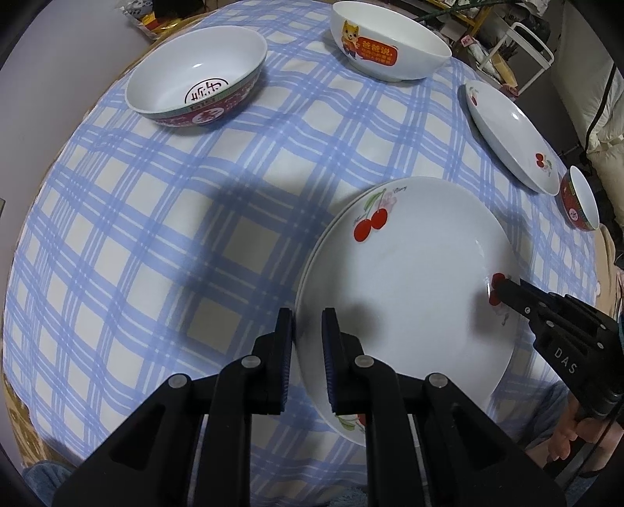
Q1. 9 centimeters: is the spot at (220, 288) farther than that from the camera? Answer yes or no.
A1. yes

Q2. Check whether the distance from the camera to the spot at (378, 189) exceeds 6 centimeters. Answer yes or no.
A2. yes

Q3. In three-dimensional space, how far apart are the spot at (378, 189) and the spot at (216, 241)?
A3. roughly 10.5 centimeters

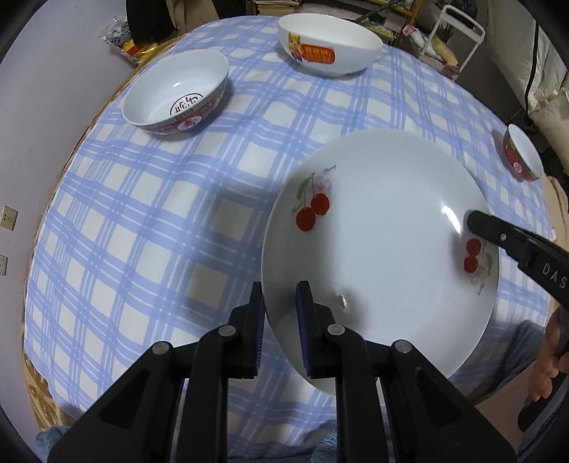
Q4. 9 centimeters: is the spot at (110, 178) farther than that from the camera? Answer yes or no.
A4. yes

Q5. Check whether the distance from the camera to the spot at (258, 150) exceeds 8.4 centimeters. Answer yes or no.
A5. yes

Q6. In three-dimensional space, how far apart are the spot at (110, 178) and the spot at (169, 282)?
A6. roughly 14.0 centimeters

